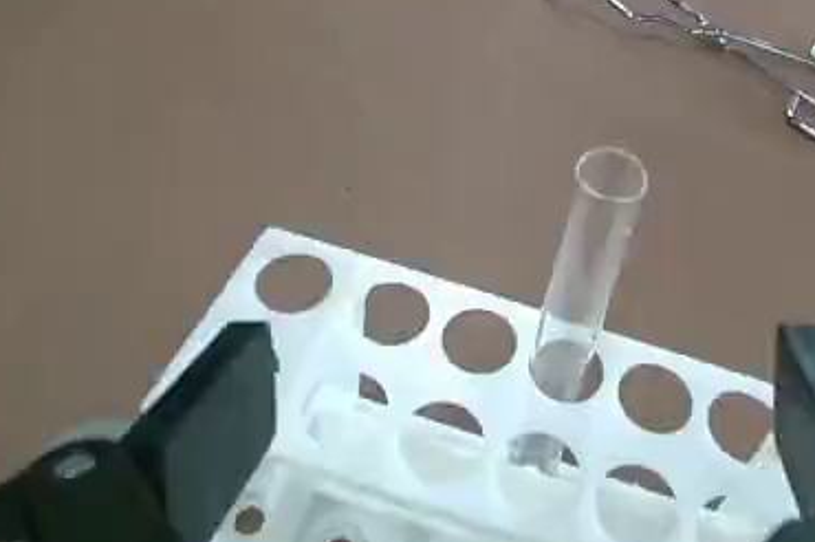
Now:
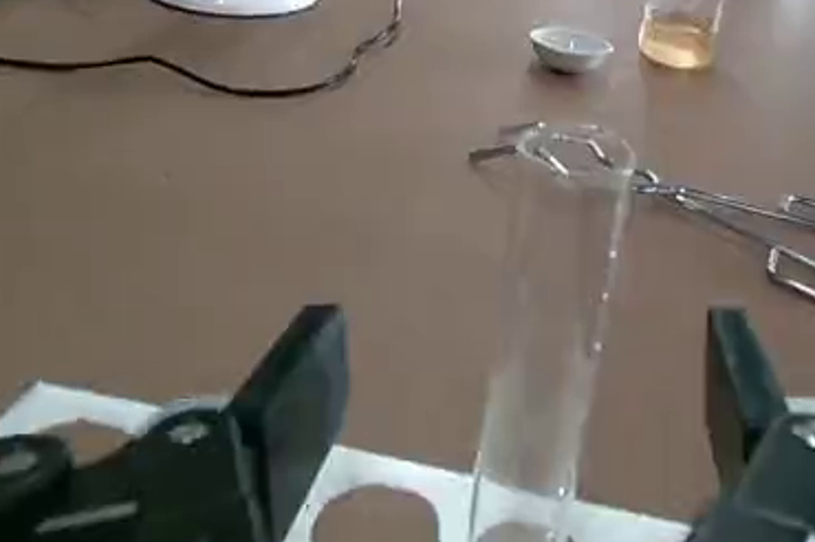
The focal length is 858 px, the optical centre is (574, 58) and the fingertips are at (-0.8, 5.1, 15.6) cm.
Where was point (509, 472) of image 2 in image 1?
[564, 314]
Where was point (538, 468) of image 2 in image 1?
[581, 310]
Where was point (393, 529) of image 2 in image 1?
[489, 339]
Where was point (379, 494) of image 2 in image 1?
[480, 316]
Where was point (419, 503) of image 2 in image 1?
[504, 324]
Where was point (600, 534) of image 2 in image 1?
[615, 350]
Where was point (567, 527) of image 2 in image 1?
[595, 345]
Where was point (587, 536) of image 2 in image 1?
[605, 351]
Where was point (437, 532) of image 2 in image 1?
[515, 344]
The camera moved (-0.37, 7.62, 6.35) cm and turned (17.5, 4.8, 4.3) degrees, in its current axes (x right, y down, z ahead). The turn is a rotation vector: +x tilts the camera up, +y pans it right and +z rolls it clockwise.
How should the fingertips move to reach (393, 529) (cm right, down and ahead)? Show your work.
Same point in image 1: (489, 339)
Lens distortion: small
Without the rotation = (489, 339) rotated by (-17.5, -4.8, -4.3) degrees = (431, 689)
Shift in y = 689 − 529 = 160 px
Pixels from centre = 689 − 58 = 631 px
Depth = (focal length × move down − pixels from centre × move ahead) ÷ shift = (858 × 7.62 − 631 × 6.35) ÷ 160 = (6537.96 − 4006.85) ÷ 160 = 2531.11 ÷ 160 = 15.8 cm
Right of the camera = (x − centre x) × depth ÷ focal length = (393 − 574) × 15.8 ÷ 858 = -3.3 cm
Down from the camera = (y − centre y) × depth ÷ focal length = (529 − 58) × 15.8 ÷ 858 = 8.7 cm
Offset = (right, down, depth) − fingertips = (-3.3, 8.7, 15.8) − (-0.8, 5.1, 15.6) = (-2.5, 3.6, 0.2) cm
Is that point where the fingertips would close? no
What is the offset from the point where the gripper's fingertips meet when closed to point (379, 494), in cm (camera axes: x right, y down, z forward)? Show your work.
Same point in image 1: (480, 316)
Lens distortion: small
Without the rotation = (480, 316) rotated by (-17.5, -4.8, -4.3) degrees = (419, 659)
Shift in y = 659 − 494 = 165 px
Pixels from centre = 659 − 58 = 601 px
Depth = (focal length × move down − pixels from centre × move ahead) ÷ shift = (858 × 7.62 − 601 × 6.35) ÷ 165 = (6537.96 − 3816.35) ÷ 165 = 2721.61 ÷ 165 = 16.5 cm
Right of the camera = (x − centre x) × depth ÷ focal length = (379 − 574) × 16.5 ÷ 858 = -3.8 cm
Down from the camera = (y − centre y) × depth ÷ focal length = (494 − 58) × 16.5 ÷ 858 = 8.4 cm
Offset = (right, down, depth) − fingertips = (-3.8, 8.4, 16.5) − (-0.8, 5.1, 15.6) = (-3.0, 3.3, 0.9) cm
Is that point where the fingertips would close? no
